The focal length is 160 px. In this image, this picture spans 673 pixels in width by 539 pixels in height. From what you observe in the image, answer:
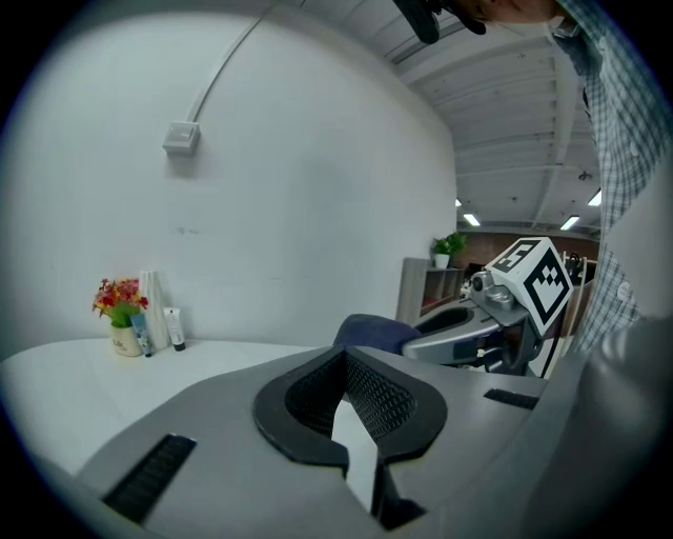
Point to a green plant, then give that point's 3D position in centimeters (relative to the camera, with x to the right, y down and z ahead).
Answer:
(453,248), at (78.6, -14.4, 96.3)

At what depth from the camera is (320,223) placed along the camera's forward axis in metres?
0.557

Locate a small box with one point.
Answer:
(181, 136)

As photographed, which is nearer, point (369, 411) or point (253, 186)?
point (369, 411)

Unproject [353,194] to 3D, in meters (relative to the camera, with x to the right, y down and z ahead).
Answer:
(0.056, -0.313, 0.620)

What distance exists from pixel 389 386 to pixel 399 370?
1.3 centimetres

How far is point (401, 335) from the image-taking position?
15.8 centimetres

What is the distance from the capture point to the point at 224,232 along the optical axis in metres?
0.390

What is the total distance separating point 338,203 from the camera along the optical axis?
58.5 cm

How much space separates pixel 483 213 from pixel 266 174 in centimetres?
466.5

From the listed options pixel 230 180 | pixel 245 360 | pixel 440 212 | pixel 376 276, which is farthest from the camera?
pixel 440 212

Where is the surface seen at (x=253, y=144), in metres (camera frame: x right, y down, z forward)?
(-0.268, -0.389, 0.384)

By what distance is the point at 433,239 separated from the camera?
1.074 metres

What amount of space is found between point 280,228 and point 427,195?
1.007 meters

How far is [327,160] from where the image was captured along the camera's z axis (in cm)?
53.0

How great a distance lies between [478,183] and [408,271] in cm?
298.6

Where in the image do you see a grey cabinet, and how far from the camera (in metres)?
[416,290], 0.804 metres

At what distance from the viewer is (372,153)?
2.116ft

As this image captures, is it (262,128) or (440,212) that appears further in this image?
(440,212)

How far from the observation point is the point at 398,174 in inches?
29.93
